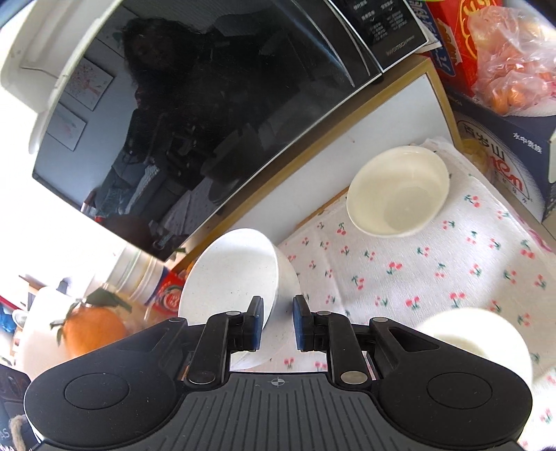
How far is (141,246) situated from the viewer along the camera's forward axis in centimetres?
32.1

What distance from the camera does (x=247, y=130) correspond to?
249 mm

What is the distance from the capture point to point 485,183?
0.207 meters

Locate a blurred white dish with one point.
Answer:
(480,333)

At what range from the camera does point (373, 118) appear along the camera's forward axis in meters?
0.296

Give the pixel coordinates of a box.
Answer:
[504,153]

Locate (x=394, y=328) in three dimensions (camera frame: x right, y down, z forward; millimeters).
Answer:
(40, 31, 81)

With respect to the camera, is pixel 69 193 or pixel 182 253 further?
pixel 182 253

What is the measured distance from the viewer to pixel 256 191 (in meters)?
0.353

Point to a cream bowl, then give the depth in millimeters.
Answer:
(398, 191), 282 millimeters

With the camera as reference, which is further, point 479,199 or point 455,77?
point 455,77

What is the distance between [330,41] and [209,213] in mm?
238

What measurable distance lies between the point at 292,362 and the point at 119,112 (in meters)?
0.328

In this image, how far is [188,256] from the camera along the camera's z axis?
41.4 cm

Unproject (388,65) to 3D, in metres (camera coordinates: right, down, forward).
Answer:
(0.114, -0.180, 0.206)

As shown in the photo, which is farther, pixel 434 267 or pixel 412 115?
pixel 412 115

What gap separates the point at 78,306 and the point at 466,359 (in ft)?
1.276

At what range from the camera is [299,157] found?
0.325 metres

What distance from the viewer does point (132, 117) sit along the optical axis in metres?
0.211

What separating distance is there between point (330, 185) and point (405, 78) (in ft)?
0.615
